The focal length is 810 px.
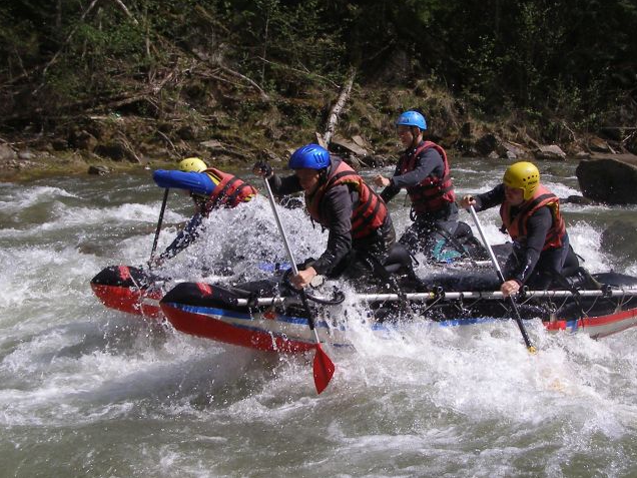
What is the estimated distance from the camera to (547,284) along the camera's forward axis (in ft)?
22.3

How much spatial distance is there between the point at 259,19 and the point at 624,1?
9770 millimetres

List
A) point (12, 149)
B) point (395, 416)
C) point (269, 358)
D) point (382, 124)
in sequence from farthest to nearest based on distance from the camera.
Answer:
point (382, 124) > point (12, 149) > point (269, 358) > point (395, 416)

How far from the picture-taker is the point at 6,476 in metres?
4.75

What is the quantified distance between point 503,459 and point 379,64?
63.0ft

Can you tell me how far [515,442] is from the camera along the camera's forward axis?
16.0 feet

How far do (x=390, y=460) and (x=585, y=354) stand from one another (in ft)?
8.89

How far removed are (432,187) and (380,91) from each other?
1451 centimetres

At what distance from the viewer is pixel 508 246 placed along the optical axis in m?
7.75

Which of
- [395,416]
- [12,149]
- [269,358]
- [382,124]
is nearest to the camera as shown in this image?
[395,416]

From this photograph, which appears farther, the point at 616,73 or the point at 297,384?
the point at 616,73

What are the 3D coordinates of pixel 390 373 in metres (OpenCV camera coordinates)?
(0.54, 1.01, 6.08)

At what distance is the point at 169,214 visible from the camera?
12190 millimetres

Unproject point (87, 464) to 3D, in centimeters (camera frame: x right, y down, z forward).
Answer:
(-137, 134, 487)

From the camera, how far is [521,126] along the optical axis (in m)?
21.6

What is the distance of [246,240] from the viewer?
751 cm

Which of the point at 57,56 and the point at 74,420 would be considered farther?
the point at 57,56

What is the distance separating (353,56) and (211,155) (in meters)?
7.01

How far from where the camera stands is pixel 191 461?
4887 mm

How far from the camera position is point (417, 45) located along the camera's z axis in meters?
23.5

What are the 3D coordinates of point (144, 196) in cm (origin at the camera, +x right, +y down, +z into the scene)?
(-281, -68, 1324)

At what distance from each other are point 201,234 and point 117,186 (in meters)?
7.17

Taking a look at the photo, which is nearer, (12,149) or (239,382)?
(239,382)
